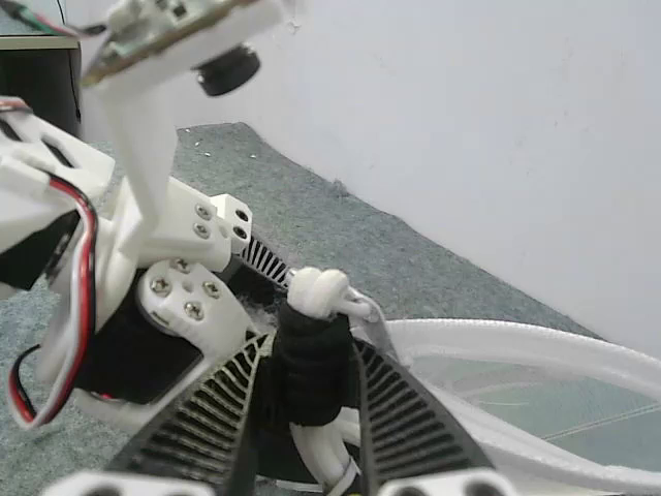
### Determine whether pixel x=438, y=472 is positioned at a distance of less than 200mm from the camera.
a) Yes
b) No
a

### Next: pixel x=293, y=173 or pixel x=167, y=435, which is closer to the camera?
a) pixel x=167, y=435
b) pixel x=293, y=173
a

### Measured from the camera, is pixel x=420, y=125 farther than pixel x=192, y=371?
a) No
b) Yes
b

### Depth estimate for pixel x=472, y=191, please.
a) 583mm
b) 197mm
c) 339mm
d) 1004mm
a

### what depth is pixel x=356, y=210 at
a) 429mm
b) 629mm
b

